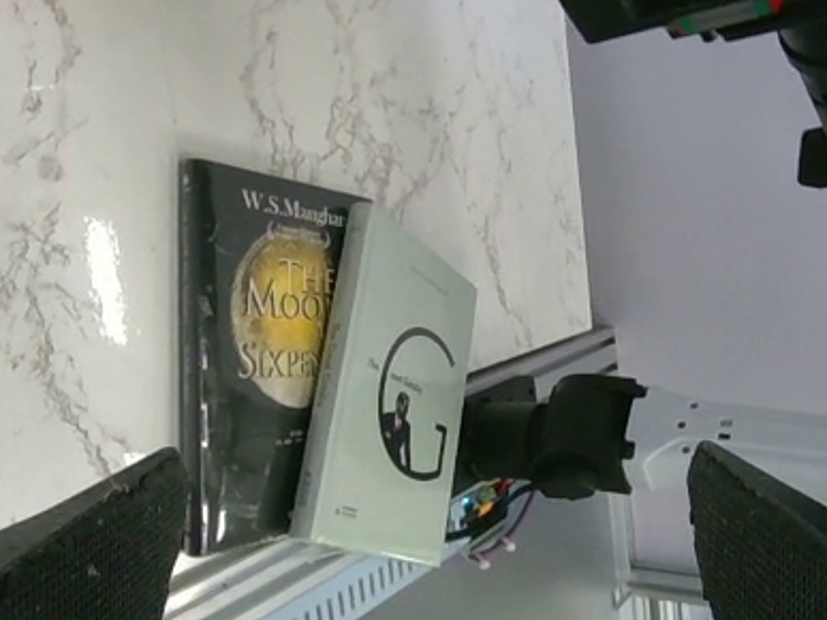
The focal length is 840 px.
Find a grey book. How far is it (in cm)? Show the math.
Position in the image: (375, 488)
Opposite edges: (365, 550), (419, 243)
Size in the image = √((419 - 365)² + (550 - 243)²) = 312 px
Real size ≈ 21.2 cm
Distance from the camera = focal length × real size / size in the image = 840 × 21.2 / 312 = 57.1 cm
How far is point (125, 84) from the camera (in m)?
0.437
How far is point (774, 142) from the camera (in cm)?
80.9
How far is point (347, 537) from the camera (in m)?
0.509
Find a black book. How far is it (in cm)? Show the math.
Position in the image: (261, 242)
Opposite edges: (192, 555), (271, 178)
Size in the image = √((271 - 192)² + (555 - 178)²) = 385 px
Real size ≈ 21.9 cm
Distance from the camera = focal length × real size / size in the image = 840 × 21.9 / 385 = 47.8 cm
